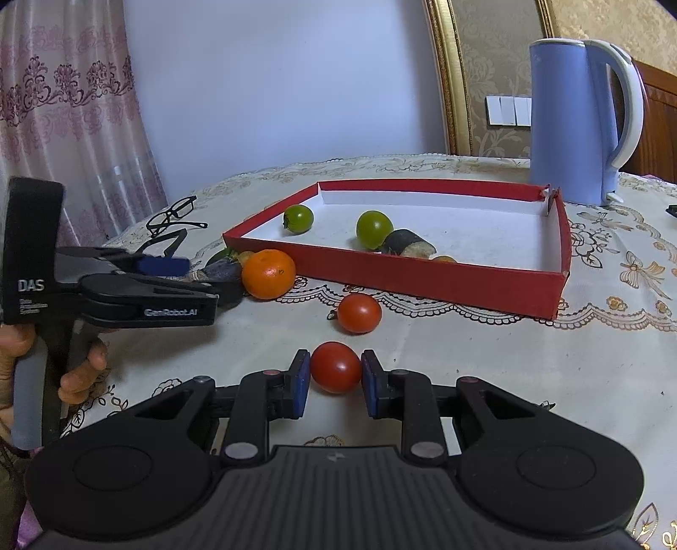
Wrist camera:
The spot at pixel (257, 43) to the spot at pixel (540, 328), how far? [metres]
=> The spot at pixel (257, 43) and the spot at pixel (540, 328) are 1.198 metres apart.
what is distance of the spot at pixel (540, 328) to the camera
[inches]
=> The spot at pixel (540, 328) appears at a camera distance of 6.7 inches.
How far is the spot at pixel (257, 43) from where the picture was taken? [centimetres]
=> The z-distance from the camera to the spot at pixel (257, 43) is 87.1 centimetres.
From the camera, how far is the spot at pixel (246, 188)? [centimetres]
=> In camera coordinates, the spot at pixel (246, 188) has a depth of 67.6 centimetres.
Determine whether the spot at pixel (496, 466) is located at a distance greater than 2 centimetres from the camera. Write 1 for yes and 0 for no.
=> 1
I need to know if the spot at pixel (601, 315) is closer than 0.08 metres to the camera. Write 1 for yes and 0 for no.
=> 0
